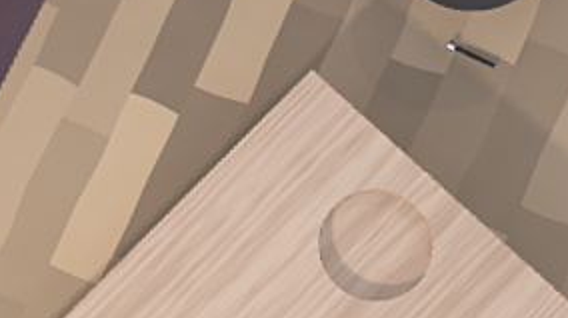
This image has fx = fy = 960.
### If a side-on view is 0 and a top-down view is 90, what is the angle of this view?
About 76°.

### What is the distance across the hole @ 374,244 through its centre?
About 45 millimeters.

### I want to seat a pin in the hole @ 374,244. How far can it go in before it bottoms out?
About 7 millimeters.

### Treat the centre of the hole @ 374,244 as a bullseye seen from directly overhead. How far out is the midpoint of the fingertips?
About 75 millimeters.

